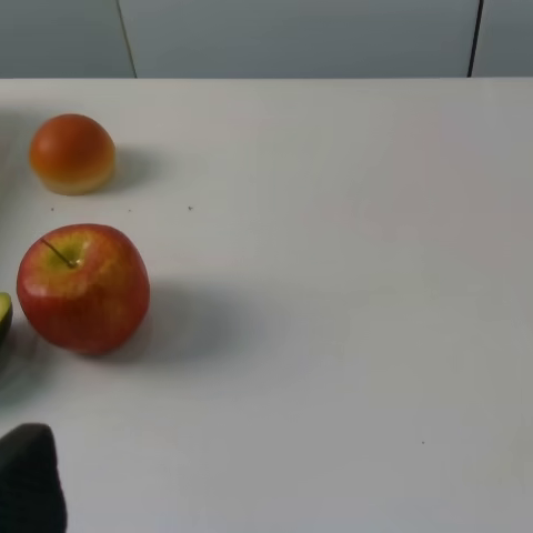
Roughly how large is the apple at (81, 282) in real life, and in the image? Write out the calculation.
Actual size ≈ 8.2 cm
Edges: (55, 230), (114, 347)
Size in the image = √((114 − 55)² + (347 − 230)²) = 131 px
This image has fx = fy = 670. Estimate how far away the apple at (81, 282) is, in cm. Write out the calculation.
Distance from the camera = focal length × actual size ÷ size in the image = 670 × 8.2 ÷ 131 = 41.9 cm
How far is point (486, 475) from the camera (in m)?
0.384
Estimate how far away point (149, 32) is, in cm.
75.4
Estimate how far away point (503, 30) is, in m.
0.719
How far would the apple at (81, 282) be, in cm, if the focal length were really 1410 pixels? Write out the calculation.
Distance from the camera = focal length × actual size ÷ size in the image = 1410 × 8.2 ÷ 131 = 88.3 cm
